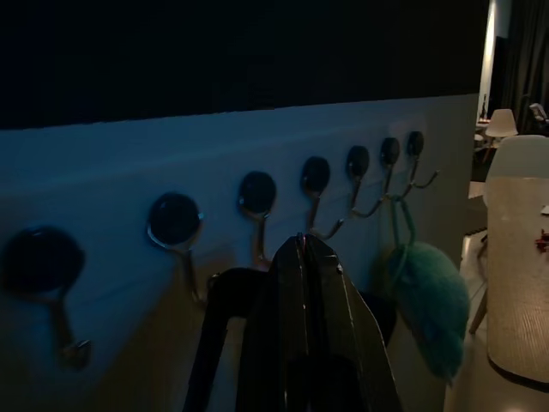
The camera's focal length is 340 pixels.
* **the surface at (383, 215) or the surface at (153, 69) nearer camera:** surface at (153, 69)
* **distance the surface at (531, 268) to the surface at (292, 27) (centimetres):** 75.9
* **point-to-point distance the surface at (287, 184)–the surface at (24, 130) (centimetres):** 10.7
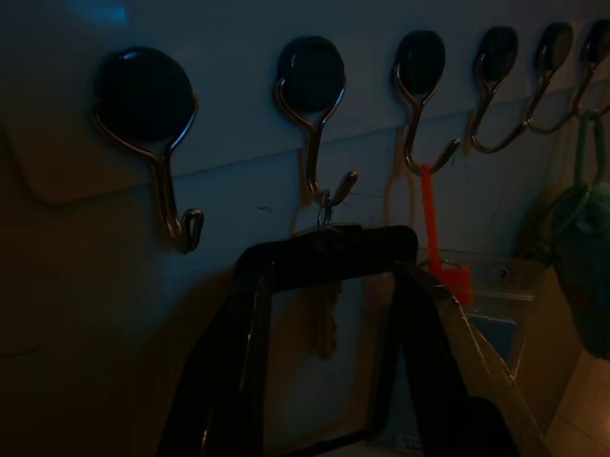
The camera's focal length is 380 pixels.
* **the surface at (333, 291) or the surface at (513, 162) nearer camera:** surface at (333, 291)
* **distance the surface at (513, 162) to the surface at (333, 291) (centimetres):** 11.8
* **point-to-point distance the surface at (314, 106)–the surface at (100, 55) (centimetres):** 5.0
